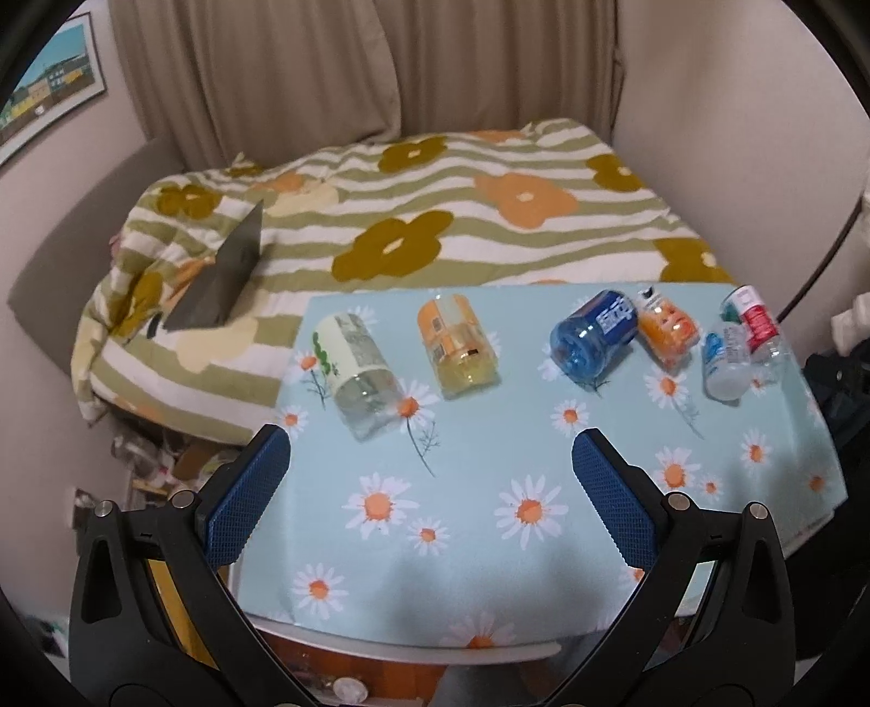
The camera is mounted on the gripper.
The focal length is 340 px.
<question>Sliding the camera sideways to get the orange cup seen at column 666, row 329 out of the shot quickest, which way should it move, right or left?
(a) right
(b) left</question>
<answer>b</answer>
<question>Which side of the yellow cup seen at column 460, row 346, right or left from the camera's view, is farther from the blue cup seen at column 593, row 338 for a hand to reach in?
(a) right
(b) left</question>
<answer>b</answer>
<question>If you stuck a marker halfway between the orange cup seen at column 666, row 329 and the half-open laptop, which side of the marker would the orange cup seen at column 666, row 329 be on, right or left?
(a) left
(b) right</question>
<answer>b</answer>
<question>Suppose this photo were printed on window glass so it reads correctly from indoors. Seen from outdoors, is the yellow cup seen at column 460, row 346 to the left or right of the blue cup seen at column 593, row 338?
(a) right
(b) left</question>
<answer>a</answer>
